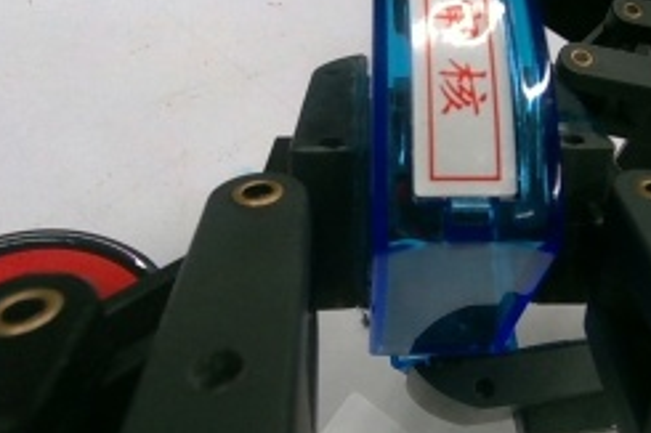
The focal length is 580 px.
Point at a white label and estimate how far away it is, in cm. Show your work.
Position in the image: (463, 142)
Edges: (413, 67), (506, 65)
Span in the image = √((506 - 413)² + (67 - 65)²) = 93 px
Actual span ≈ 1.3 cm
Distance from the camera = focal length × actual span / span in the image = 580 × 1.3 / 93 = 8.1 cm
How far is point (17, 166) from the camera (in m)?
0.182
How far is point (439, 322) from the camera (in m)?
0.092
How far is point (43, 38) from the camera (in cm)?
22.7
